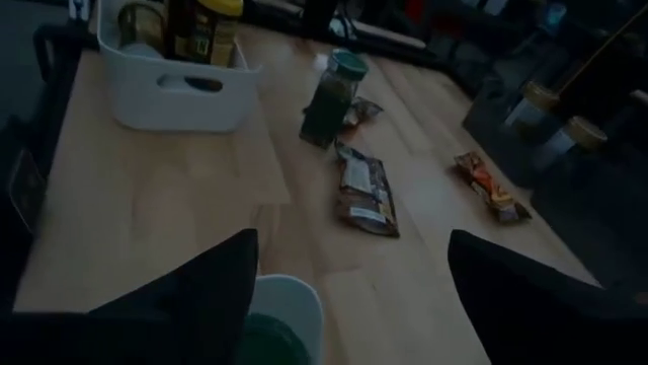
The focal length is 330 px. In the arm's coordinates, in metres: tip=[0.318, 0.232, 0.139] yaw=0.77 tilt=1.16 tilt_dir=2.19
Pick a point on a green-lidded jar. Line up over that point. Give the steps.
Green-lidded jar: at (347, 69)
Where the gripper would land: (285, 343)
Offset right in the picture ≈ 0.033 m
Offset up in the picture ≈ 0.263 m
Picture right, in the arm's axes = (cos(yaw), sin(yaw)) = (cos(0.77), sin(0.77)) = (0.718, 0.696)
Picture up, in the arm's axes = (-sin(yaw), cos(yaw)) = (-0.696, 0.718)
Move = offset right × picture right + offset up × picture up = 0.033 × (0.718, 0.696) + 0.263 × (-0.696, 0.718) = (-0.159, 0.212) m
Goal = tip + move = (0.318, 0.232) + (-0.159, 0.212) = (0.159, 0.444) m
Distance to move = √((-0.159)² + 0.212²) = 0.265 m
Lined up already (within 0.02 m)? 0.265 ≥ 0.02, so no
